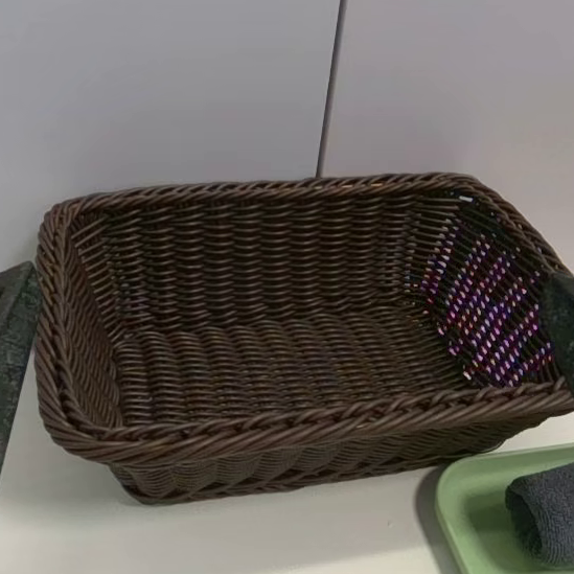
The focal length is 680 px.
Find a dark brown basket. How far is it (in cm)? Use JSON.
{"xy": [291, 337], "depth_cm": 47.1}
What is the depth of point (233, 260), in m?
0.454
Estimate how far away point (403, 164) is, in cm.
45.4
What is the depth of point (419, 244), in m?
0.477
